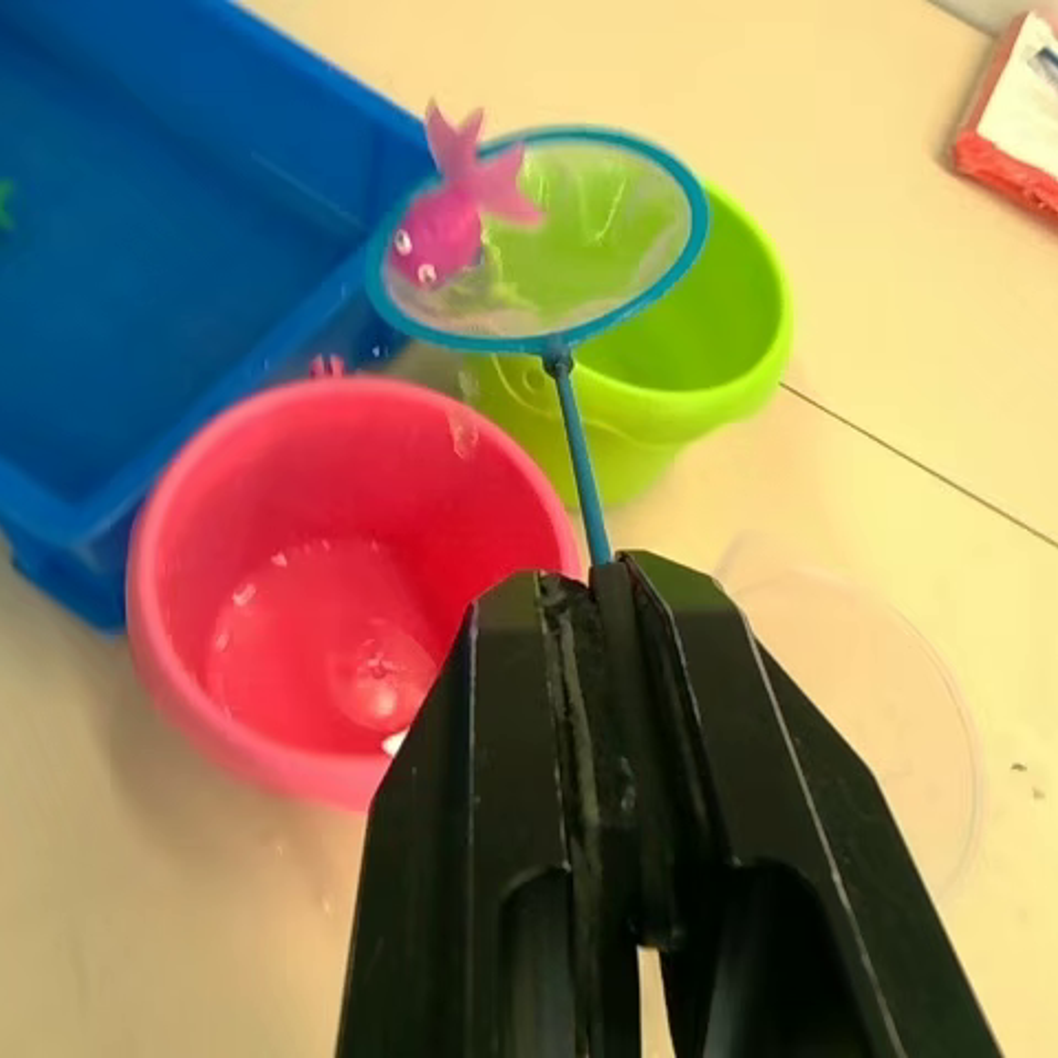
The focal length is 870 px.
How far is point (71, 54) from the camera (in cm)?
36.2
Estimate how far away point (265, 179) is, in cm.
35.6
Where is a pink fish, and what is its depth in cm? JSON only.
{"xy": [437, 241], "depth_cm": 20.6}
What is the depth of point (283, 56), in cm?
31.7
